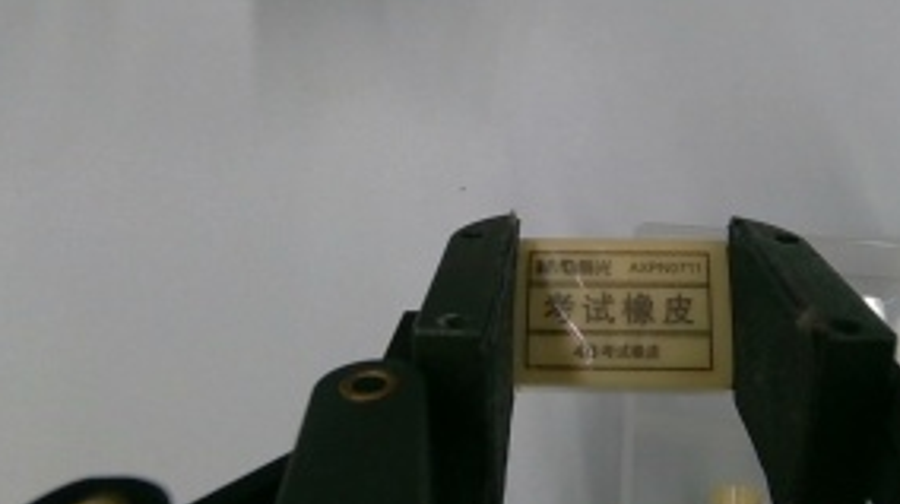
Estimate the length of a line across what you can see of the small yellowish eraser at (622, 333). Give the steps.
Real size ≈ 1.8 cm
Endpoints: (622, 242), (622, 388)
Size in pixels = 388 − 242 = 146 px
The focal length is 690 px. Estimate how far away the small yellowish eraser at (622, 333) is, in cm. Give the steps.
Depth = focal length × real size ÷ size in pixels = 690 × 1.8 ÷ 146 = 8.5 cm
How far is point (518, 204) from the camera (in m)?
0.182
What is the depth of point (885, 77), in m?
0.194
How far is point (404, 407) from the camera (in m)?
0.064
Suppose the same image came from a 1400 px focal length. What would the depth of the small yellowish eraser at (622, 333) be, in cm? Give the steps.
Depth = focal length × real size ÷ size in pixels = 1400 × 1.8 ÷ 146 = 17.3 cm
